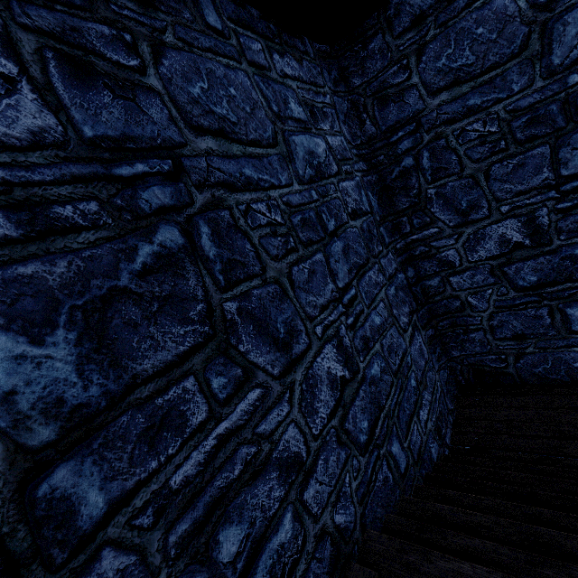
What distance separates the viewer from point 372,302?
3857mm

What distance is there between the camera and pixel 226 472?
69.4 inches

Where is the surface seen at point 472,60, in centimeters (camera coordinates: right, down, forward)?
(249, -309, 391)

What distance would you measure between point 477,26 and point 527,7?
1.68ft

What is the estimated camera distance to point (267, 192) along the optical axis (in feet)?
8.84

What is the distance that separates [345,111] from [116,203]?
4294mm

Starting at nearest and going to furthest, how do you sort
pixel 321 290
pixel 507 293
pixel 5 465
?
pixel 5 465 < pixel 321 290 < pixel 507 293

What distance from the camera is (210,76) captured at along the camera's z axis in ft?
8.09

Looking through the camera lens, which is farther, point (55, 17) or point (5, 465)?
point (55, 17)

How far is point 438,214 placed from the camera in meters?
4.82

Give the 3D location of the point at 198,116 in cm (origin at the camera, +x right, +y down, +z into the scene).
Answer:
(-71, -134, 225)

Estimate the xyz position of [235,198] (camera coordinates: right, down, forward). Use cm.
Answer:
(-44, -74, 235)

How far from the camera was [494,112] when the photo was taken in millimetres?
3992

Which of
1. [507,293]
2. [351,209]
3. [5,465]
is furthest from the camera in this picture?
[507,293]

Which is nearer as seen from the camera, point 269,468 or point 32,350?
point 32,350

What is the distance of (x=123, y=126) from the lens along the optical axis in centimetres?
177

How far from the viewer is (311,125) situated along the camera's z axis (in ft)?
12.1

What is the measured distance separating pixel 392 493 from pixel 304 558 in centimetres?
152

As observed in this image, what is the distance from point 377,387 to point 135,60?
3714mm

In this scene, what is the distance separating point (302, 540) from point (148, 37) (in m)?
3.78

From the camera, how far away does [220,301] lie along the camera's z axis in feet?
6.62

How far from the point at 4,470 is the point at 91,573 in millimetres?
577

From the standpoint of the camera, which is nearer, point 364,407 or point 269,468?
point 269,468
